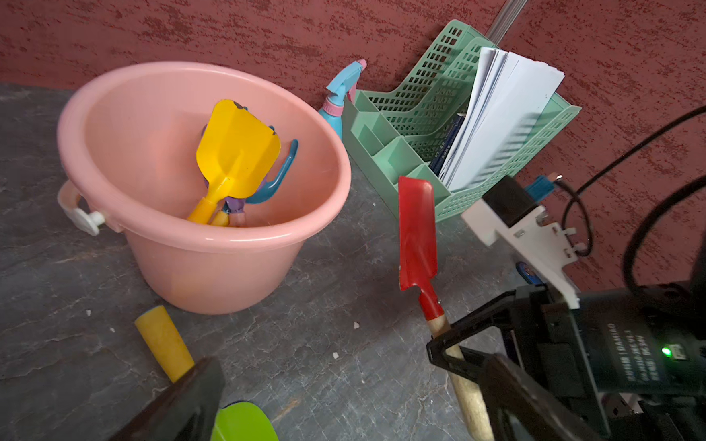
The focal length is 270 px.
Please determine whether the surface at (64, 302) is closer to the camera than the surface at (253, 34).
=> Yes
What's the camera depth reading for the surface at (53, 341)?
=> 24.6 centimeters
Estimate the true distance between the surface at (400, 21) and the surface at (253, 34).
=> 33.1 centimeters
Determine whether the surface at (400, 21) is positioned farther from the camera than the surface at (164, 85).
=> Yes
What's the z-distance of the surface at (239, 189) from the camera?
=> 29.5 centimeters
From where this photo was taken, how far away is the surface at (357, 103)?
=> 65.6 centimeters
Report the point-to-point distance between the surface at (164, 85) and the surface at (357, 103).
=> 46.6 centimeters
